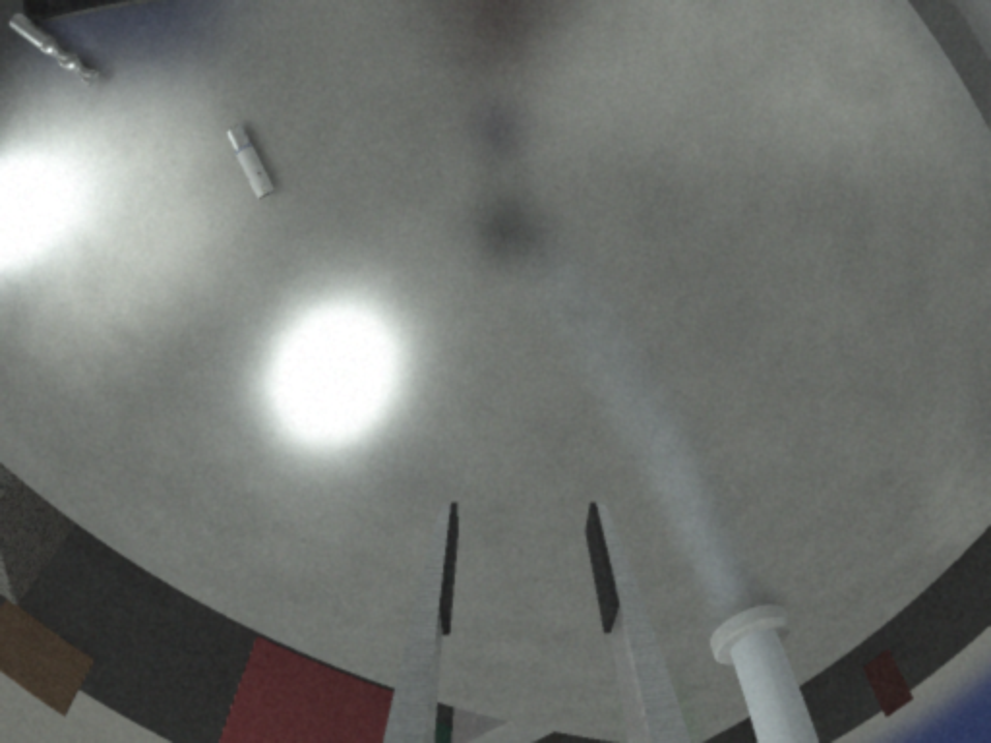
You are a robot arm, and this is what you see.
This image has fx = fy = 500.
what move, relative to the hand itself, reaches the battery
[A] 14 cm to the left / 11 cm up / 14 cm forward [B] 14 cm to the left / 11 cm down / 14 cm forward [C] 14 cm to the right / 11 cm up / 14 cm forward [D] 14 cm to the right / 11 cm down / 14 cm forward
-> [A]
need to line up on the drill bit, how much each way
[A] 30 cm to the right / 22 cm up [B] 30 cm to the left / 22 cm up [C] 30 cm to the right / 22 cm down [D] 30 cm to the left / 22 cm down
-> [B]
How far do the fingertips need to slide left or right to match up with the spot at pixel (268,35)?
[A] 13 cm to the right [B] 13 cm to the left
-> [B]
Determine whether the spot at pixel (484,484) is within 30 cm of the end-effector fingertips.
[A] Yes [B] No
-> [A]
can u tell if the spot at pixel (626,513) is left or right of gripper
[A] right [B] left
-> [A]
